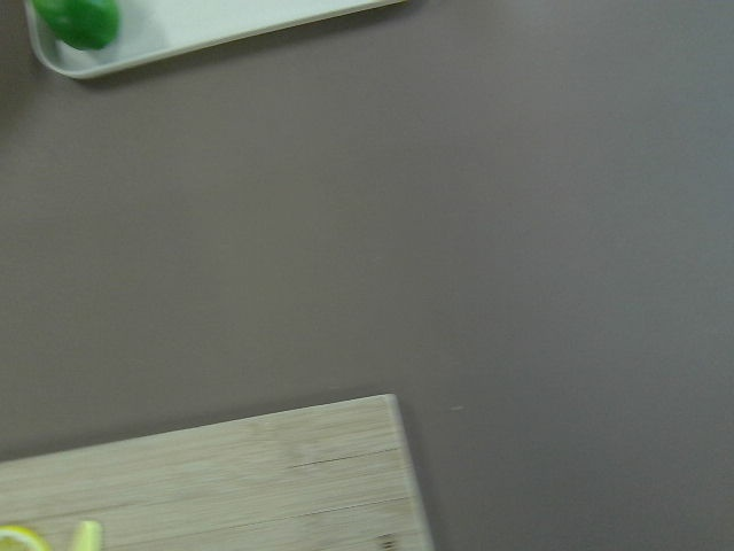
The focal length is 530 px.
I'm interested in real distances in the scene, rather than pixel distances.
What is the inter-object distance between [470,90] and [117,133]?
250 millimetres

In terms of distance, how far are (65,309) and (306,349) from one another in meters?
0.168

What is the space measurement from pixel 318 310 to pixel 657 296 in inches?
8.29

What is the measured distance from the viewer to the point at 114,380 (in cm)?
34.9

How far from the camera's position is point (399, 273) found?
0.338 meters

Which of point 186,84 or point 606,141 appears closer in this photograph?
point 606,141

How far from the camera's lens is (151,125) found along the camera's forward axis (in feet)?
1.245

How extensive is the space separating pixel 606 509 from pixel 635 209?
0.602 ft

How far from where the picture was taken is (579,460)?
324 millimetres

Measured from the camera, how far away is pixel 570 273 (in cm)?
33.2

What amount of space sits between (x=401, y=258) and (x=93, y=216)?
0.217m

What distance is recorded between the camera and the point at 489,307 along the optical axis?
1.091 ft

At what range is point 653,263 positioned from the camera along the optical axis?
32.9cm

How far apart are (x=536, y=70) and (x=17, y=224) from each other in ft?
1.215

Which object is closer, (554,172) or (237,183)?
(554,172)

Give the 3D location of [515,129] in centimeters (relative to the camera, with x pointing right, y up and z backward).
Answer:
(9.5, 9.6, -34.3)

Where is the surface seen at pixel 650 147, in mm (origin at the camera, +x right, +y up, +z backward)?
(177, 82, -334)

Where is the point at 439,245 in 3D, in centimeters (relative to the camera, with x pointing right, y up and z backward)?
(4.6, 2.1, -33.8)

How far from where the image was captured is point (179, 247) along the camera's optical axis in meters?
0.358

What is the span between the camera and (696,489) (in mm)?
318
